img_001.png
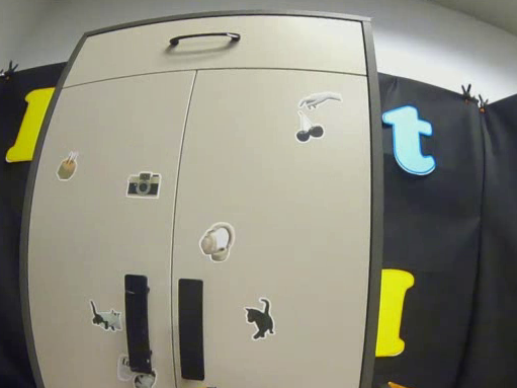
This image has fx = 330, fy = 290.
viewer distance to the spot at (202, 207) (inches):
16.9
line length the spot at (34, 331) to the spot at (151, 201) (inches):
13.0
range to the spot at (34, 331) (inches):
16.1
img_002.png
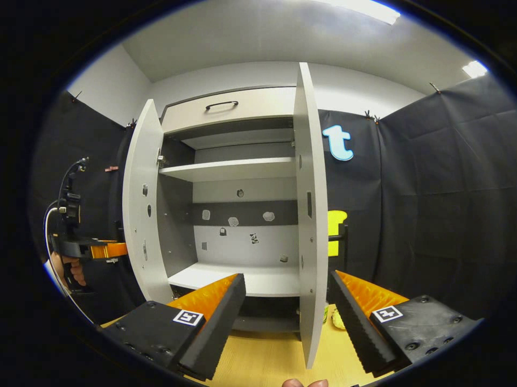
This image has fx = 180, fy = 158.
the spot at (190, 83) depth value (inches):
48.0
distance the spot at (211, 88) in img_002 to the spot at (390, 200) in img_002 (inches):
67.3
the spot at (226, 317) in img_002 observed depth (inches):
3.4
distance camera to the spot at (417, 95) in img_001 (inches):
47.2
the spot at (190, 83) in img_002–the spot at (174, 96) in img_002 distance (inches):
7.2
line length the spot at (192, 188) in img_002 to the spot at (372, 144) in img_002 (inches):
48.8
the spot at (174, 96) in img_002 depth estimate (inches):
47.7
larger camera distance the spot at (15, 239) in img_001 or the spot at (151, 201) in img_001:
spot at (15, 239) in img_001
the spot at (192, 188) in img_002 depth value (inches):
33.4
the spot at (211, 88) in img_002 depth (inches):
47.1
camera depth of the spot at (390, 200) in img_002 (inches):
35.9
